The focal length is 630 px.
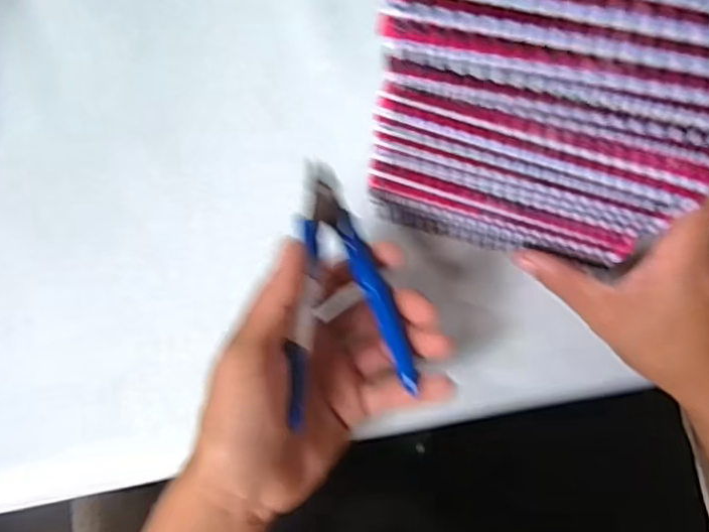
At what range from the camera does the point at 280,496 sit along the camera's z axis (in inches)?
10.80

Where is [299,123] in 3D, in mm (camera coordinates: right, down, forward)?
(-32, -83, 363)

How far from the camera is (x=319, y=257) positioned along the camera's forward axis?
0.295 metres

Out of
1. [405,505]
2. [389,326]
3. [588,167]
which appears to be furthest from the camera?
[405,505]

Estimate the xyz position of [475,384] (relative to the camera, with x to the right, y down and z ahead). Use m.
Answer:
(0.065, 0.063, 0.332)

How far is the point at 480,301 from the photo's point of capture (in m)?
0.340

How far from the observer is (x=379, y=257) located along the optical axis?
308mm

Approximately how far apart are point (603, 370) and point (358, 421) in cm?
13.3

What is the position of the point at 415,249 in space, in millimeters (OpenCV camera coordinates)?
(33, -9, 342)

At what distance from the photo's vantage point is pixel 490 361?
33.5 centimetres

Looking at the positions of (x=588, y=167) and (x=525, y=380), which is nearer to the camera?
(x=588, y=167)

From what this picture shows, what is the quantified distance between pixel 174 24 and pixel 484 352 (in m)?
0.268

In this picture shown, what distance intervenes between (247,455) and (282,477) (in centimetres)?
2.2

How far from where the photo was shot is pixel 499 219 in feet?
0.990

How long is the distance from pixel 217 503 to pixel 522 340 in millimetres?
176

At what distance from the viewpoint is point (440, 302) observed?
0.339 meters

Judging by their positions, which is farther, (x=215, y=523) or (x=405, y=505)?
(x=405, y=505)

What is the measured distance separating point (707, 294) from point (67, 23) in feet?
1.270

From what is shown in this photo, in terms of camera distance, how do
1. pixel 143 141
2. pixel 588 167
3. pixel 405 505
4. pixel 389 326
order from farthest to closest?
pixel 405 505, pixel 143 141, pixel 389 326, pixel 588 167

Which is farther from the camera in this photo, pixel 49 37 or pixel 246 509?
pixel 49 37

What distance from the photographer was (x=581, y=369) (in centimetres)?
33.0

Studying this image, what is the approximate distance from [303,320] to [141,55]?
212mm

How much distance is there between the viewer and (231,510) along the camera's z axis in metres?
0.266
